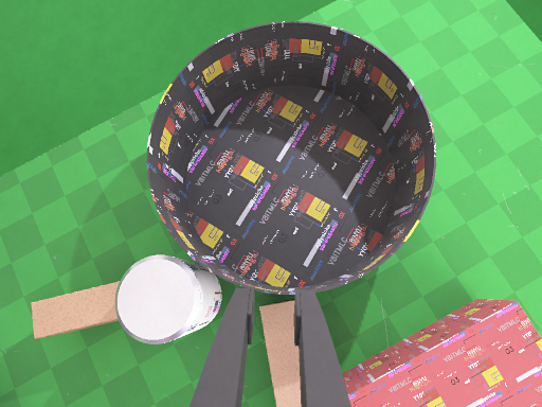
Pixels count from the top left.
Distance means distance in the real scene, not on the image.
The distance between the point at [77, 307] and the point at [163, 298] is 0.112 m.
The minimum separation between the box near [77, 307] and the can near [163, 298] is 0.009 m.
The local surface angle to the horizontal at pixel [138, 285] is 0°.
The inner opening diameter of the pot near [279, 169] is 0.256 m.
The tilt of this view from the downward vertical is 13°.
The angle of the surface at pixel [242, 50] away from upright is 1°.
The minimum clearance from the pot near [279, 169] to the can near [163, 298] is 0.008 m.
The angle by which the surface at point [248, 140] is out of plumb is 90°.
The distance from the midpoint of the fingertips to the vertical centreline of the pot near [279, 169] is 0.131 m.
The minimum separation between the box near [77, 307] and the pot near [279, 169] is 0.073 m.
